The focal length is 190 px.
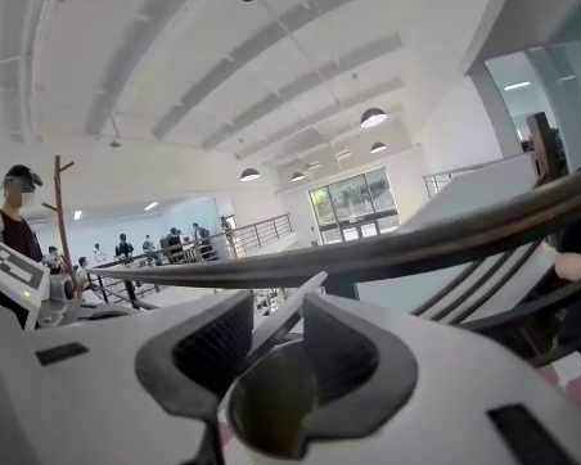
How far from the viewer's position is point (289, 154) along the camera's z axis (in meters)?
5.847

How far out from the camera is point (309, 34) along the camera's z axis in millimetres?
2104

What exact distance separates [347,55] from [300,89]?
1245 millimetres

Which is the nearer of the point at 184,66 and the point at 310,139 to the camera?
the point at 184,66

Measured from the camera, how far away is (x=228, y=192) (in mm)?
5286

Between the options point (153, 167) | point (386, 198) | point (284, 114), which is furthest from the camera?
point (386, 198)

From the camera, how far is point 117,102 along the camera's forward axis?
2.048 m

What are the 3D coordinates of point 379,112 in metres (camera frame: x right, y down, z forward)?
(1.641, -2.080, 2.862)

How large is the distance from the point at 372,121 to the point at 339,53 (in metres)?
1.531

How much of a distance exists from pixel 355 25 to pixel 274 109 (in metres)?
2.469

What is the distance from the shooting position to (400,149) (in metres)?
4.738

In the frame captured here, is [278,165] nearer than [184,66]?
No

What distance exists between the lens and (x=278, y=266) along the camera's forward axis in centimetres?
43.9

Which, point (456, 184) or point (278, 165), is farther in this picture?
point (278, 165)

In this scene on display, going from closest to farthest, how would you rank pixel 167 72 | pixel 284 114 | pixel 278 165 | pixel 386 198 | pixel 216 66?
pixel 167 72, pixel 216 66, pixel 284 114, pixel 386 198, pixel 278 165

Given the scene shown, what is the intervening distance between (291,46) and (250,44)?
2.375ft

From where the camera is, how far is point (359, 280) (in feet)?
1.202

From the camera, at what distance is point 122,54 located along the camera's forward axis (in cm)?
132.9

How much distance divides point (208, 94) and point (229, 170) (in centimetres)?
258.1

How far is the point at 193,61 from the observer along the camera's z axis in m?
2.110

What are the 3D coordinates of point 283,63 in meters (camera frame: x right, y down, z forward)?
(-0.096, -3.134, 2.765)

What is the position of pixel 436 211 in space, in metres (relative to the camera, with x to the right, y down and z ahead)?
(1.278, -0.142, 1.474)

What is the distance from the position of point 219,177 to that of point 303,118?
296.8 cm
